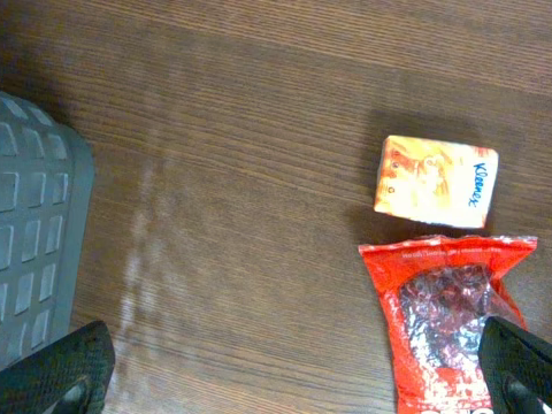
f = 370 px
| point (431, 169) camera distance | 24.4 cm |
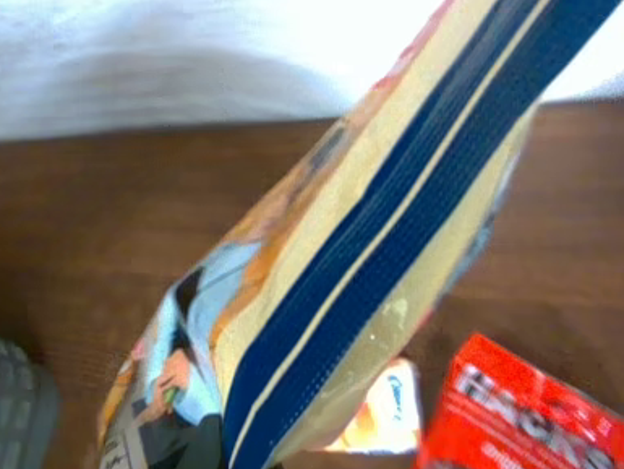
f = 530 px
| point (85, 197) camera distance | 51.8 cm |
